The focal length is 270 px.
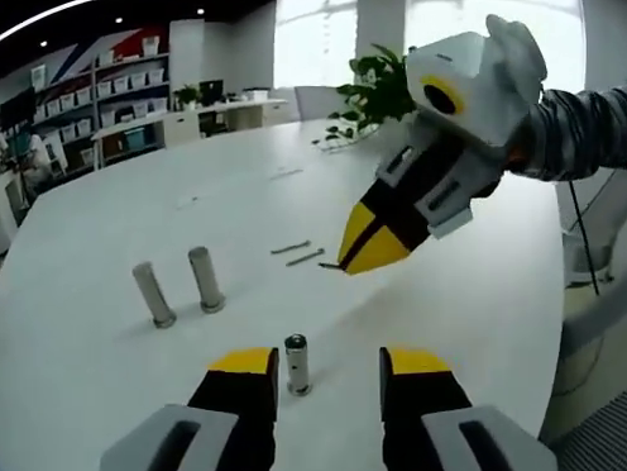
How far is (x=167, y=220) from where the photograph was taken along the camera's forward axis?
0.397 meters

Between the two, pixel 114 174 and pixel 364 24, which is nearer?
pixel 114 174

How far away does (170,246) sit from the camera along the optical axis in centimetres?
33.6

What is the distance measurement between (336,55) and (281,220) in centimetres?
344.5

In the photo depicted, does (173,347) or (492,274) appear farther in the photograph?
(492,274)

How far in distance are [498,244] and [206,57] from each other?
19.278 feet

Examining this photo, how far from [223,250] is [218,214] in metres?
0.103

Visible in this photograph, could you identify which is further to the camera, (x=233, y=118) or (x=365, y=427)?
(x=233, y=118)

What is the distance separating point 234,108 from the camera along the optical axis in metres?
3.406

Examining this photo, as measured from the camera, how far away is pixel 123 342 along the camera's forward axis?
0.196 meters

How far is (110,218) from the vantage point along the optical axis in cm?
40.8

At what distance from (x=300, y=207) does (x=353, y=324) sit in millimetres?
248

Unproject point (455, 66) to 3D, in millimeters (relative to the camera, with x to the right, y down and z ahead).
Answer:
(69, -83, 99)

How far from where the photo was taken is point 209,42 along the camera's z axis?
4143mm

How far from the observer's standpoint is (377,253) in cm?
17.4

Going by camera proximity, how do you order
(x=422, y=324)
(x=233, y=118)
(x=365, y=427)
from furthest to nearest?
1. (x=233, y=118)
2. (x=422, y=324)
3. (x=365, y=427)

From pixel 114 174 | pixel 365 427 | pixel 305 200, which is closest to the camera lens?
pixel 365 427

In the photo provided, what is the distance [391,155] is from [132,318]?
0.946ft

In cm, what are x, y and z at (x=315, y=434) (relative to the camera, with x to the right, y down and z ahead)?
(0.0, 13.7, 14.8)

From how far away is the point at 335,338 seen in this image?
0.732 feet

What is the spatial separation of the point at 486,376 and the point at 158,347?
292 mm

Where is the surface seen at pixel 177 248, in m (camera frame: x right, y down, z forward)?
(-0.185, 0.018, 0.333)

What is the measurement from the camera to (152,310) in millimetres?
211
